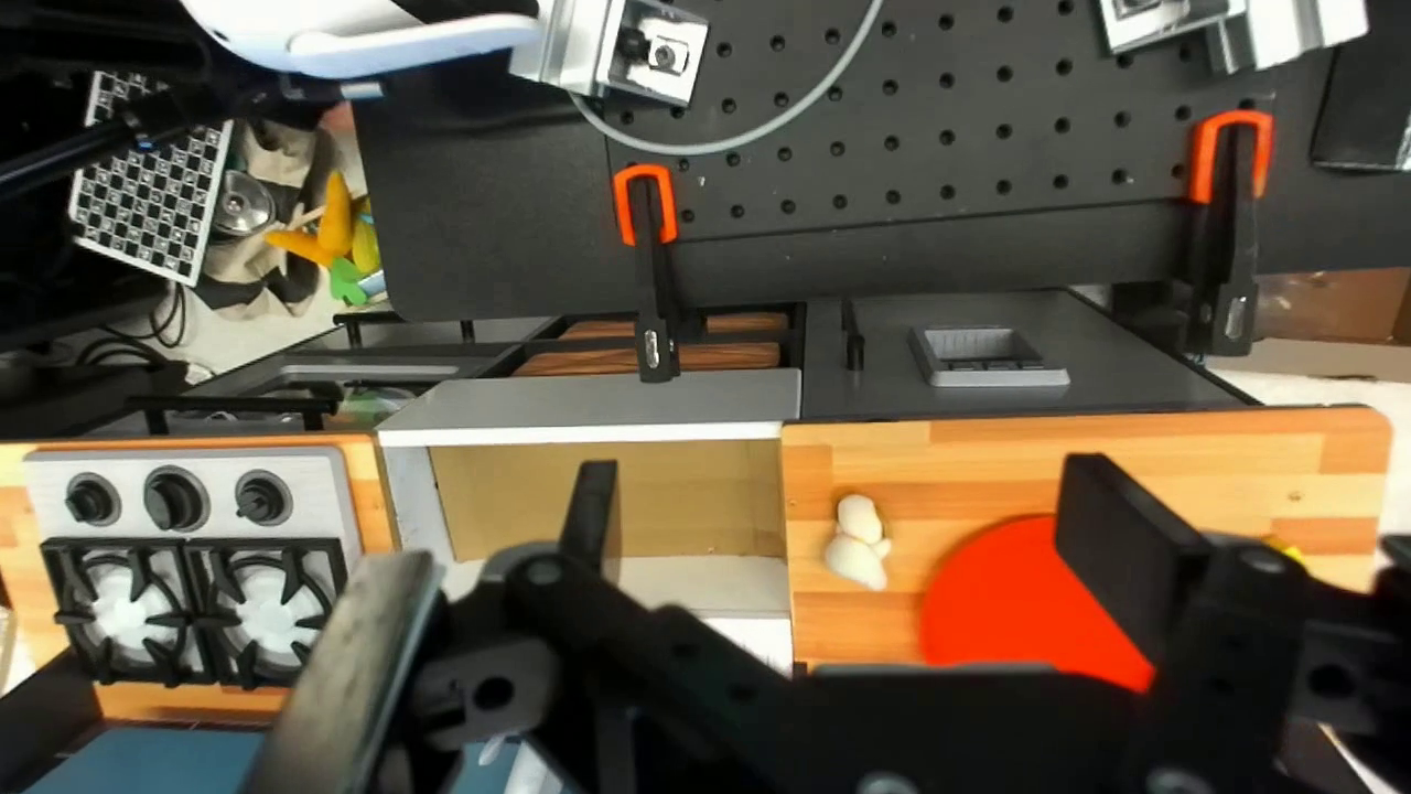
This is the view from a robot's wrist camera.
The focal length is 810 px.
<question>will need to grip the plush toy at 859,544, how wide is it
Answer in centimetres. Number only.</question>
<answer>4.3</answer>
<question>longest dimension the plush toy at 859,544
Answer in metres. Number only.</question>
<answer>0.064</answer>
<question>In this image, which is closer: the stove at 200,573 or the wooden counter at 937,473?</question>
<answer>wooden counter</answer>
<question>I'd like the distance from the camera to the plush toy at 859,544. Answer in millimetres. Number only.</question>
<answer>598</answer>
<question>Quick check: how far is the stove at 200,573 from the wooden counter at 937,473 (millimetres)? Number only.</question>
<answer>618</answer>
